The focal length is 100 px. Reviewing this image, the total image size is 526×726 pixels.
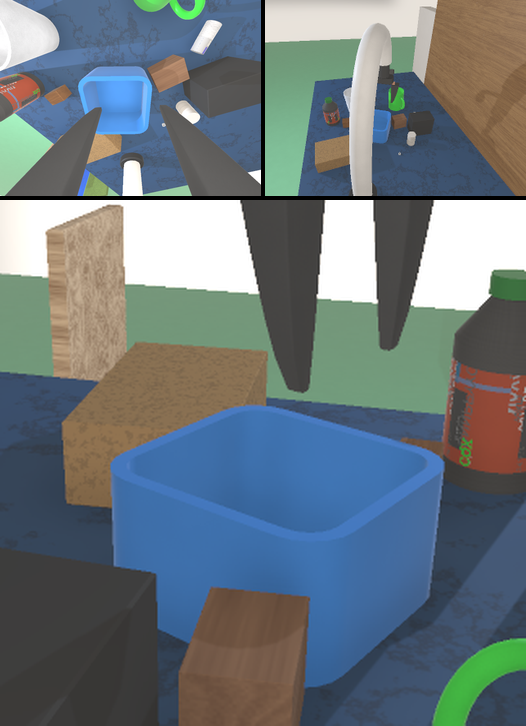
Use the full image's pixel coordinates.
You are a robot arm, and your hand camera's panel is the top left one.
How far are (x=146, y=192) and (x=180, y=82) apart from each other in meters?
0.64

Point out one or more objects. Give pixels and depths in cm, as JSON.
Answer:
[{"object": "block", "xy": [168, 73], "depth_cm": 18.6}, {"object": "battery", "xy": [206, 36], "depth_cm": 18.3}, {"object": "bin", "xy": [117, 98], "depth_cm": 26.6}, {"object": "cylinder", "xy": [187, 111], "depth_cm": 23.5}, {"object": "cup", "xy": [24, 34], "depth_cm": 12.4}]

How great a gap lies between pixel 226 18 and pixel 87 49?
26.9 cm

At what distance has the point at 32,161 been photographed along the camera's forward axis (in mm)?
1987

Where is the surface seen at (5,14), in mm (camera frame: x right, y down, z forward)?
(-127, -84, 105)

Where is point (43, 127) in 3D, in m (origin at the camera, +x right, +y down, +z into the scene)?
(-0.265, 0.089, 0.315)

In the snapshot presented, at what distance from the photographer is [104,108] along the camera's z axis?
11.02 inches

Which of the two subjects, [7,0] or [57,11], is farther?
[57,11]

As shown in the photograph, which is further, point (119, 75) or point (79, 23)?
point (79, 23)

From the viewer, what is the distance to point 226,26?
7.72 inches

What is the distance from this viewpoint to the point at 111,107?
278mm

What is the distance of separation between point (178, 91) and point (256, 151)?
16.86 inches

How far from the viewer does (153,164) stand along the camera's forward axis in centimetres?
41.7

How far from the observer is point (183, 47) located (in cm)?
21.2

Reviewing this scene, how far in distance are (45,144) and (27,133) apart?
1.051 feet

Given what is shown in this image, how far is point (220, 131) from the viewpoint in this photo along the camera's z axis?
332 mm

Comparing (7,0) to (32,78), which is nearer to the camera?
(7,0)

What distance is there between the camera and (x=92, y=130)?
89mm
